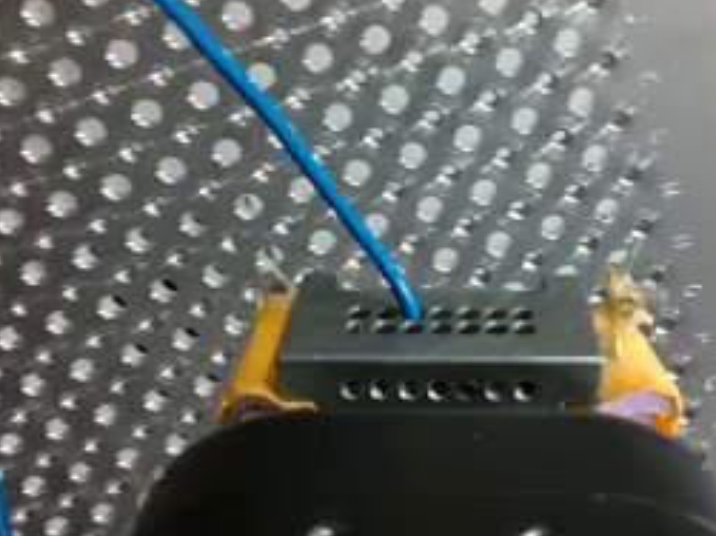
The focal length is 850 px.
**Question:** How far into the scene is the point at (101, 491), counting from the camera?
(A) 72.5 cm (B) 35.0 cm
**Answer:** (B) 35.0 cm

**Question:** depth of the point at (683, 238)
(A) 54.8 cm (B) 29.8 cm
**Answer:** (B) 29.8 cm

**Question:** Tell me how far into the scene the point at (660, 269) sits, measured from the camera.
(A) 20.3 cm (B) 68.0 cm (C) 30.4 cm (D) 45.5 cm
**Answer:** (C) 30.4 cm

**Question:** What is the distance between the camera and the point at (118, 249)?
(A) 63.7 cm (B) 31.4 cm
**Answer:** (B) 31.4 cm

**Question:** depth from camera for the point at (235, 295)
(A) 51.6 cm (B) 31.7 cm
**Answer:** (B) 31.7 cm

